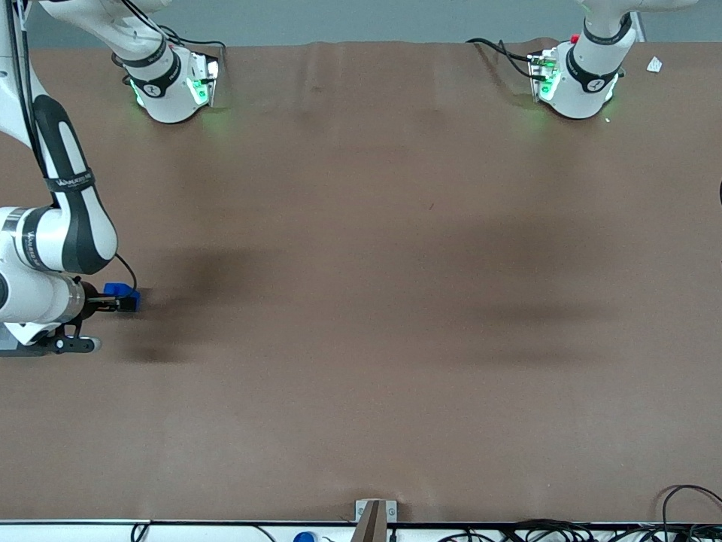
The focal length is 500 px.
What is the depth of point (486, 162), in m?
1.237
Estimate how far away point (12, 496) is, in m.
0.981
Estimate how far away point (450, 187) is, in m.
1.212
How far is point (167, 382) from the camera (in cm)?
106.1
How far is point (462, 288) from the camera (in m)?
1.123
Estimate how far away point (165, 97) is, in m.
1.216
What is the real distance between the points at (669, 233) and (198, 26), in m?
2.325
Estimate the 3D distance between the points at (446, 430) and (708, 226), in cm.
78.6
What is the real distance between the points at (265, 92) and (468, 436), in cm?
99.6
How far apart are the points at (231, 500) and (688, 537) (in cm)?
87.3
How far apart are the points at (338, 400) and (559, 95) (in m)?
0.920
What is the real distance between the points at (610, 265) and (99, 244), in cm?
103.1
